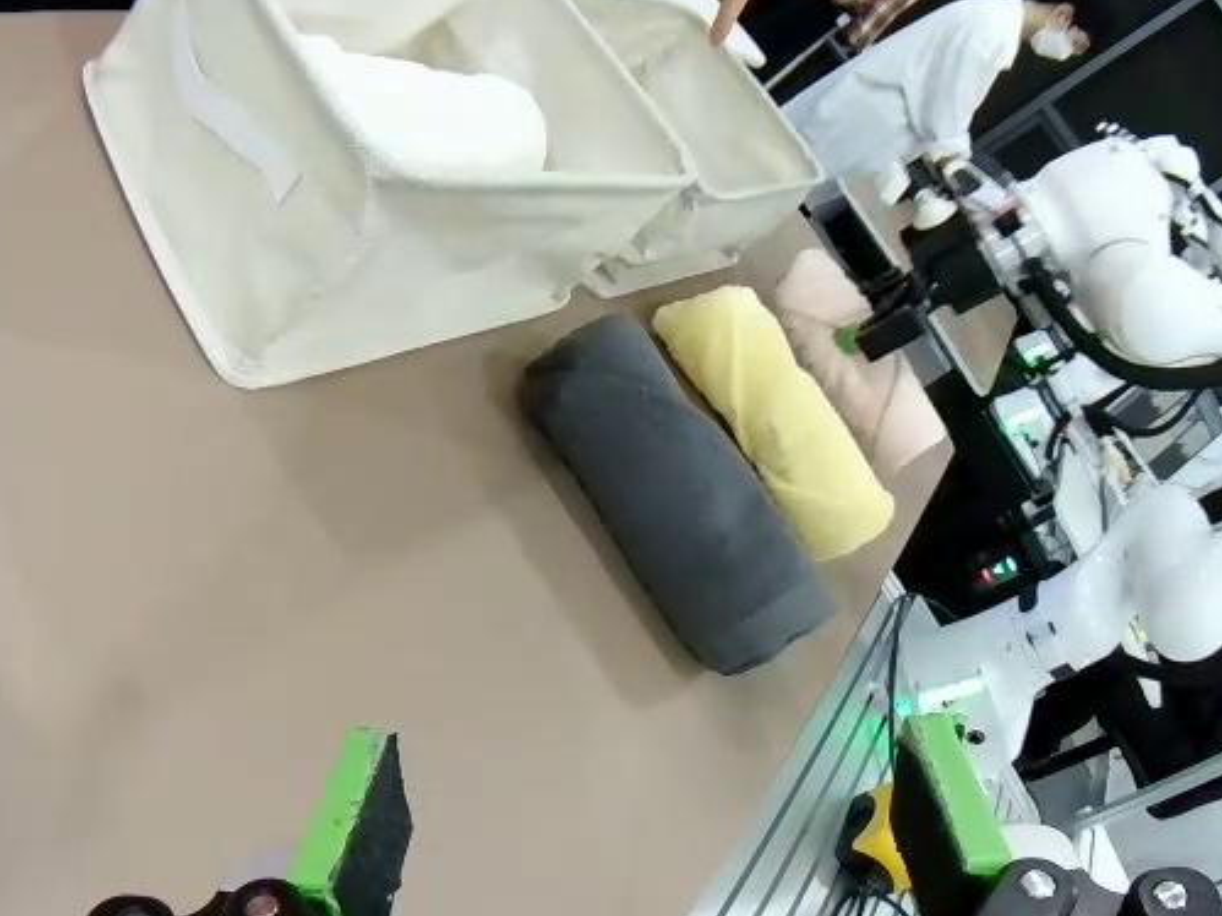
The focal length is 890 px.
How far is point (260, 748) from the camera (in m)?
0.30
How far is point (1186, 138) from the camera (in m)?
3.32
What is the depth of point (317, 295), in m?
0.35
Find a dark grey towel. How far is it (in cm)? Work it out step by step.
Pixel: (701, 535)
Edge pixels: (569, 336), (780, 652)
Apparent size = √((780 - 569)² + (652 - 336)²) = 380 px
Real size ≈ 20.5 cm
Distance from the camera = focal length · real size / apparent size = 890 · 20.5 / 380 = 48.0 cm
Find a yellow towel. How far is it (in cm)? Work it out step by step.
Pixel: (723, 336)
Edge pixels: (696, 299), (867, 542)
Apparent size = √((867 - 696)² + (542 - 299)²) = 297 px
Real size ≈ 21.4 cm
Distance from the camera = focal length · real size / apparent size = 890 · 21.4 / 297 = 64.1 cm
